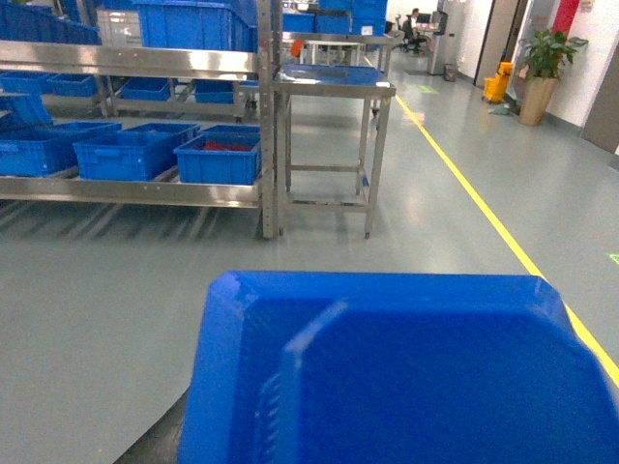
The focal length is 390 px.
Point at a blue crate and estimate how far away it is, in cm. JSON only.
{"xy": [200, 166], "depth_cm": 173.7}
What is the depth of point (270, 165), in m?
1.852
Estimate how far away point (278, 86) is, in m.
1.708
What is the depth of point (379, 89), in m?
1.729
